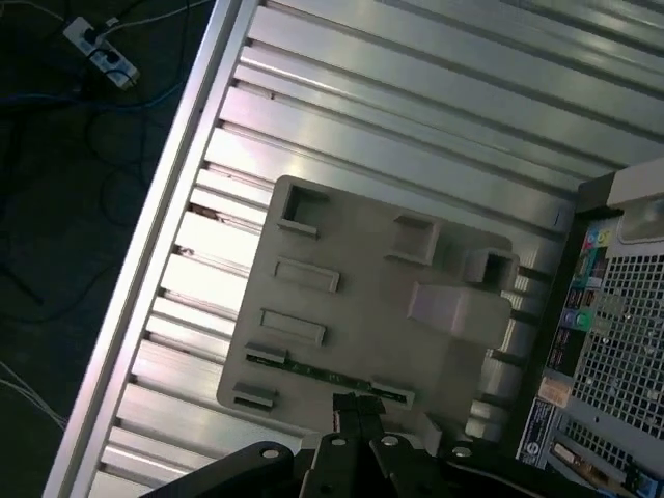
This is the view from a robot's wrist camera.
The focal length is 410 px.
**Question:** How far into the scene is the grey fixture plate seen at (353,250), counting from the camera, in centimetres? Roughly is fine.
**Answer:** Close to 36cm.

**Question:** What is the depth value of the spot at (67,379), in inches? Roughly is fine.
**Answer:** 46in.

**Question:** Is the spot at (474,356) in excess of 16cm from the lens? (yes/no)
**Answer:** Yes

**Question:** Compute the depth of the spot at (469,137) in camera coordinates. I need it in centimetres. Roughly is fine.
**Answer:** The spot at (469,137) sits about 37cm away.

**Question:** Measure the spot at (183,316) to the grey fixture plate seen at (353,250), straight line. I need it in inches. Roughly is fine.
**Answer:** Roughly 6in.

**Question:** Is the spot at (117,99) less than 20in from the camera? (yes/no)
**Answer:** No

